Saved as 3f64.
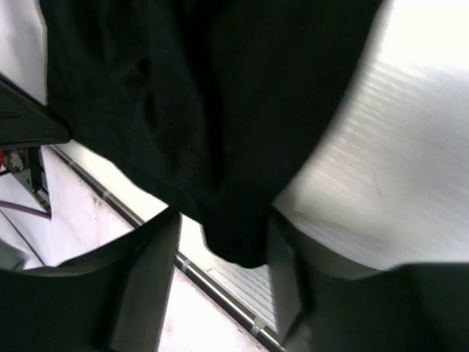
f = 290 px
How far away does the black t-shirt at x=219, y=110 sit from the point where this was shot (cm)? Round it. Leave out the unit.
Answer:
13
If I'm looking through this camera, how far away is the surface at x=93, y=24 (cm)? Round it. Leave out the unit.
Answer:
16
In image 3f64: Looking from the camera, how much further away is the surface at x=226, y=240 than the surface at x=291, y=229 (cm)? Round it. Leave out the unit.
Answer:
5
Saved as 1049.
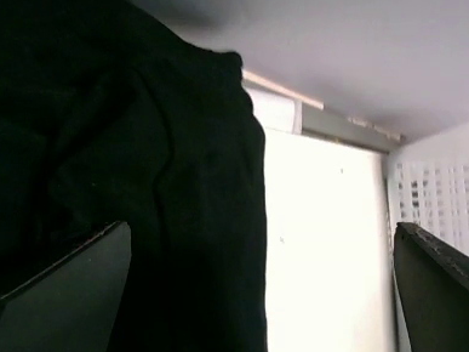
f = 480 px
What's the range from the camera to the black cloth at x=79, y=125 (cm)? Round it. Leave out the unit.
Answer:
15
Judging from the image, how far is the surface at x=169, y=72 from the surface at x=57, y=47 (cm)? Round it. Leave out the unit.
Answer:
4
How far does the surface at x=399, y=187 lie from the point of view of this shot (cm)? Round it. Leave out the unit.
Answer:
51
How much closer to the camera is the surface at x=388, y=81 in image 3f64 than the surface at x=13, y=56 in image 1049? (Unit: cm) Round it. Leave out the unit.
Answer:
4
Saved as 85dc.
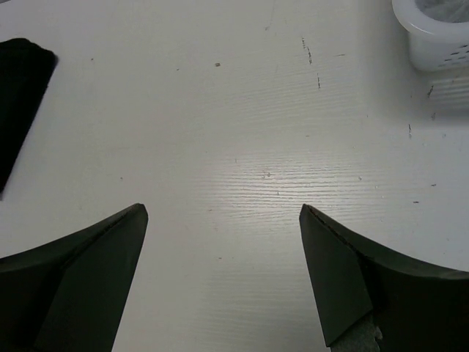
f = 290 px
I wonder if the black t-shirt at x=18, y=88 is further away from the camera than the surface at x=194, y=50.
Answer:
yes
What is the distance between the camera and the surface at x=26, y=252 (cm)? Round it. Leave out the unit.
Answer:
9
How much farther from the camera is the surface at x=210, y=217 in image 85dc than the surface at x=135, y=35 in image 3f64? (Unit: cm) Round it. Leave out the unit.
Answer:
17
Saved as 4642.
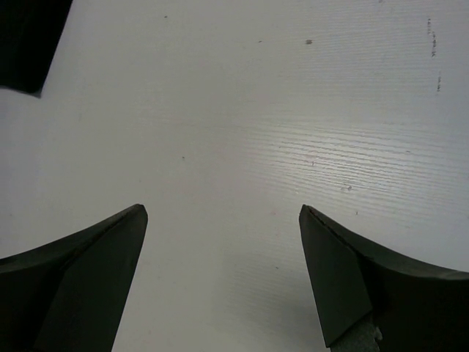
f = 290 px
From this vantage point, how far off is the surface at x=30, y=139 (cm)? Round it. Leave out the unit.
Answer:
48
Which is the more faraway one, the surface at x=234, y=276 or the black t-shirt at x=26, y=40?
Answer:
black t-shirt at x=26, y=40
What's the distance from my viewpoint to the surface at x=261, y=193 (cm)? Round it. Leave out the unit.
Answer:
30
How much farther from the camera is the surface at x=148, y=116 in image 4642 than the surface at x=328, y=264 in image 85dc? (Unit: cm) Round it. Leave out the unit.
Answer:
27
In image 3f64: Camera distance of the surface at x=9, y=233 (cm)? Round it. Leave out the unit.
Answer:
49
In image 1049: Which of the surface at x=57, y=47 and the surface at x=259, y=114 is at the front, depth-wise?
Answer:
surface at x=57, y=47
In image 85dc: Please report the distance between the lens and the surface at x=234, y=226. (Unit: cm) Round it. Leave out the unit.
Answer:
31
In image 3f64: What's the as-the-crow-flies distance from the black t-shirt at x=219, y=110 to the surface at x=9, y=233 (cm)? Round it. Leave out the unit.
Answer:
54
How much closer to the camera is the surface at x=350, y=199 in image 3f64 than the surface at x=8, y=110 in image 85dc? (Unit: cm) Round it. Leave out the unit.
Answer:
31
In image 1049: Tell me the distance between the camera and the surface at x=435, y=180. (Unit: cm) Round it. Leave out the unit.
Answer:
48
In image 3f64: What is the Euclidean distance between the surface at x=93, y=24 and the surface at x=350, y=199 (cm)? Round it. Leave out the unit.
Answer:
16
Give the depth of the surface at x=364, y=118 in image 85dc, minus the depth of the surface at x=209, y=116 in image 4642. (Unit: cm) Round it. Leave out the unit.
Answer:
-5
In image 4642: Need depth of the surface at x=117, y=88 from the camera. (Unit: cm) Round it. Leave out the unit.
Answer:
41
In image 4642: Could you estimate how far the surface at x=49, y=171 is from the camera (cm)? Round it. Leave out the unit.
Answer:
45
